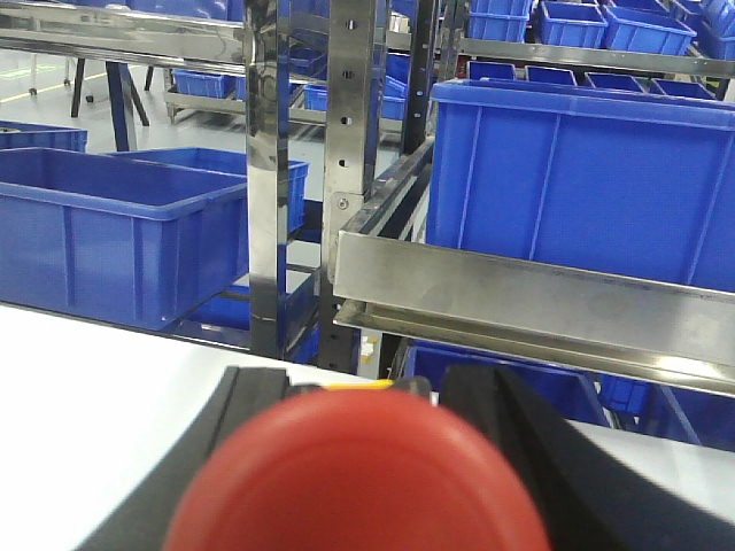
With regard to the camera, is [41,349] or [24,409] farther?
[41,349]

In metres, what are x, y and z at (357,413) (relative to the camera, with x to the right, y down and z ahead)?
(-0.001, 0.020, 0.073)

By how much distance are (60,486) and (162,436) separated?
0.091m

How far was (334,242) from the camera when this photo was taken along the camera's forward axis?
70.3 centimetres

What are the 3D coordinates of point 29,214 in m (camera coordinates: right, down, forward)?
(-0.441, -0.059, 0.748)

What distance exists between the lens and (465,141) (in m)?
0.520

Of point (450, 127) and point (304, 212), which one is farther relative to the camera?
point (304, 212)

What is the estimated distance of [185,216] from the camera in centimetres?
75.7

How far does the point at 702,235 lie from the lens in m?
0.501

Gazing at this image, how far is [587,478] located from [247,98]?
60.1cm

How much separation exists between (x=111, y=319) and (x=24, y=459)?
288 millimetres

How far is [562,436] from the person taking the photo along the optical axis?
0.092 metres

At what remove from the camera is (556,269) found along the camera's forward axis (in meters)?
0.524

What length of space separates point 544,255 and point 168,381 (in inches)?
16.14

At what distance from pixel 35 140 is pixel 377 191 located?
104.9 centimetres

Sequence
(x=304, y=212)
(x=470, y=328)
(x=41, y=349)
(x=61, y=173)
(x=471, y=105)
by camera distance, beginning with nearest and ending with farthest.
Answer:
(x=471, y=105), (x=470, y=328), (x=41, y=349), (x=61, y=173), (x=304, y=212)

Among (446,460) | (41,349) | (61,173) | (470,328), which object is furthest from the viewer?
(61,173)

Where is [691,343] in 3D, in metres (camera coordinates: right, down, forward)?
(0.293, 0.077, 0.518)

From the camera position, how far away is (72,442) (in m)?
0.527

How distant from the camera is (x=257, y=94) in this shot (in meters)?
0.617

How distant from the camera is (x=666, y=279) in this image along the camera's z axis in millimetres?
521

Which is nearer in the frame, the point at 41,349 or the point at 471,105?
the point at 471,105

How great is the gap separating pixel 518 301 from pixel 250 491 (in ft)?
1.639
